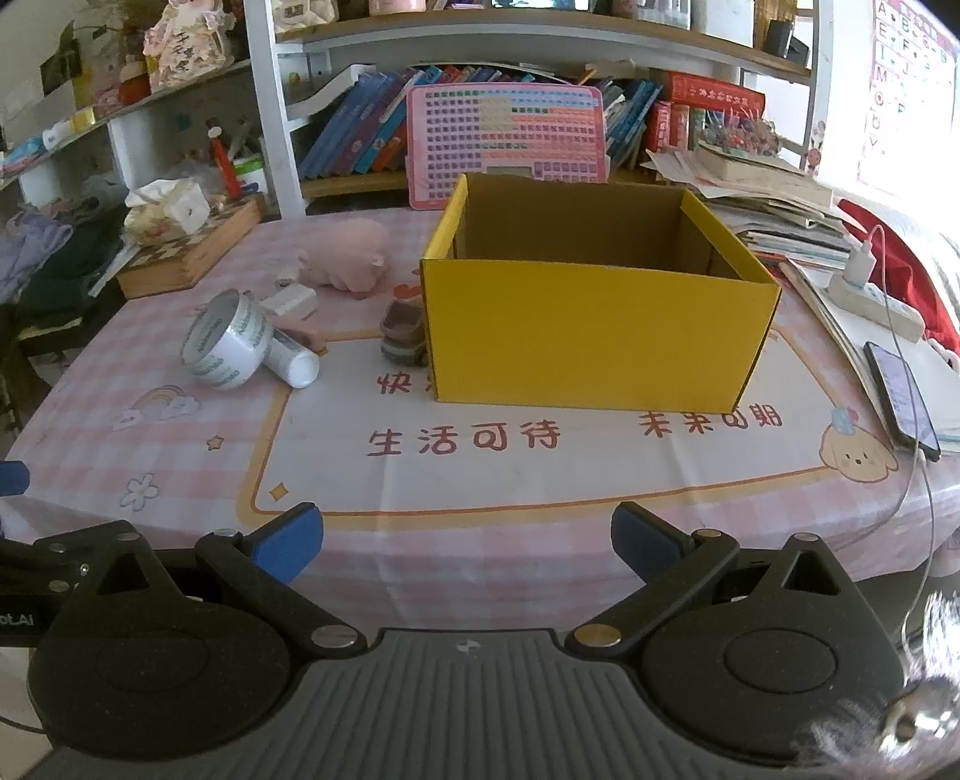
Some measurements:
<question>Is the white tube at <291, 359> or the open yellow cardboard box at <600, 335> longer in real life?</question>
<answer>The open yellow cardboard box.</answer>
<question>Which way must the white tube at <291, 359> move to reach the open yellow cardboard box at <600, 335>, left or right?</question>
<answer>Right.</answer>
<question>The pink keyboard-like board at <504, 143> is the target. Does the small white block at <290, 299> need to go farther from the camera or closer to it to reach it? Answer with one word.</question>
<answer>Farther.</answer>
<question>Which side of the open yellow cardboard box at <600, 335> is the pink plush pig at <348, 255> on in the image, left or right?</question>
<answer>Left.</answer>
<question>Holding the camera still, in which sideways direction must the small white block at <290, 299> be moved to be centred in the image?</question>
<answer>Right.</answer>
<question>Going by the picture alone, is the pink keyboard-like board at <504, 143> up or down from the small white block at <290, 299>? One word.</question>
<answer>Up.</answer>
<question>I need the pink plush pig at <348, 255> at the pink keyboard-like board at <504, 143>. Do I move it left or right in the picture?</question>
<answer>Right.</answer>
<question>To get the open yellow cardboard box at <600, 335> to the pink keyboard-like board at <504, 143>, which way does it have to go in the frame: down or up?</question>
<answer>Up.</answer>
